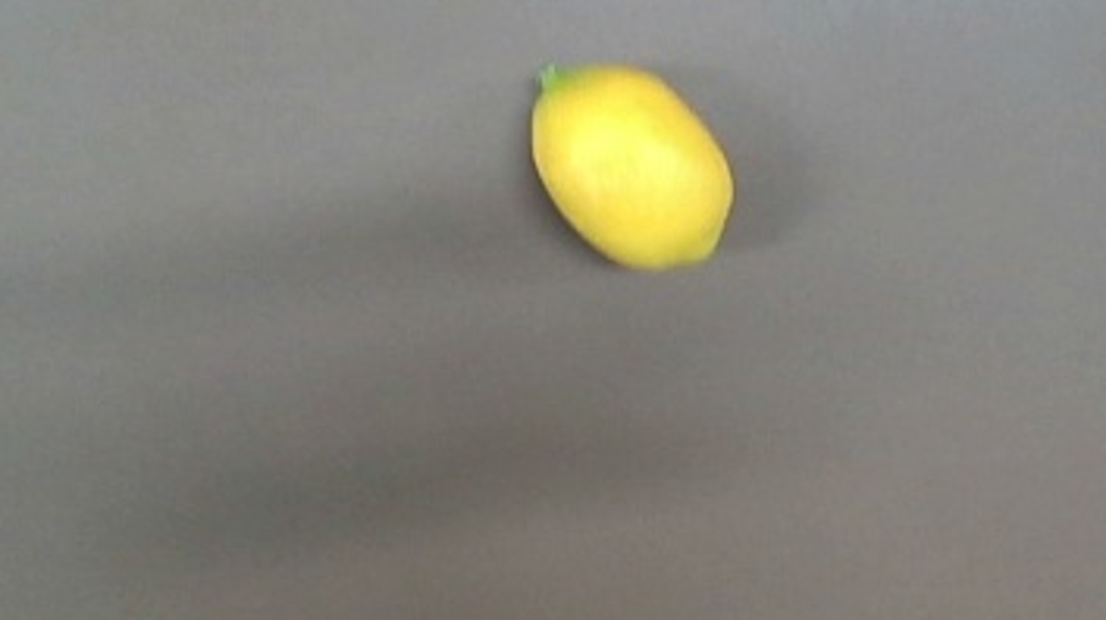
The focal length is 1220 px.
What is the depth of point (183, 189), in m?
0.51
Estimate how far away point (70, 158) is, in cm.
50.8
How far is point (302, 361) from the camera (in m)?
0.53
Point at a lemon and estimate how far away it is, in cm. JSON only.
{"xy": [631, 164], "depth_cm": 45.6}
